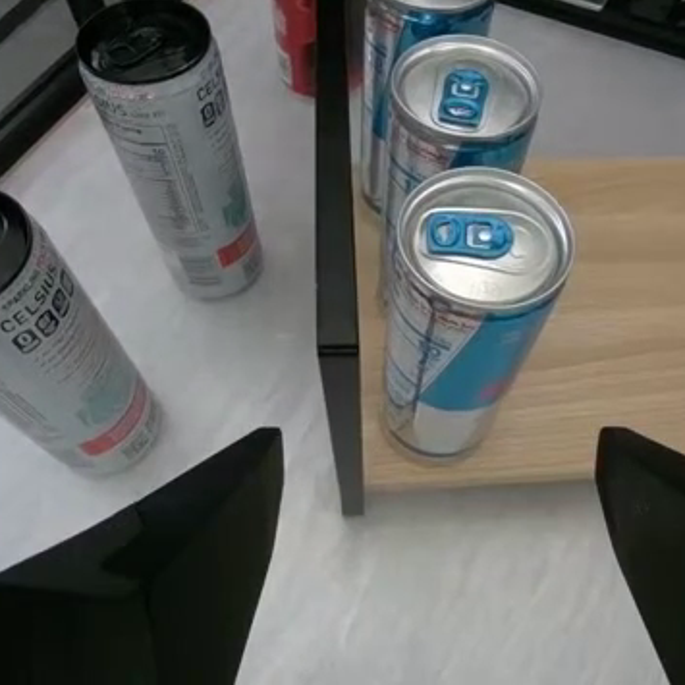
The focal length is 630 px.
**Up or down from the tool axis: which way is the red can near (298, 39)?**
up

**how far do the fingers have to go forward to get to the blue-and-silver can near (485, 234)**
~8.5 centimeters

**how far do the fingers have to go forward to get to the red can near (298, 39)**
~36.8 centimeters

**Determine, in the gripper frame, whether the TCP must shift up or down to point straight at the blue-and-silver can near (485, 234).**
up

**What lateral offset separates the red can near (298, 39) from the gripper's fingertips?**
6.5 centimeters left

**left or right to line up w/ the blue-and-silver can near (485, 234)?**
right

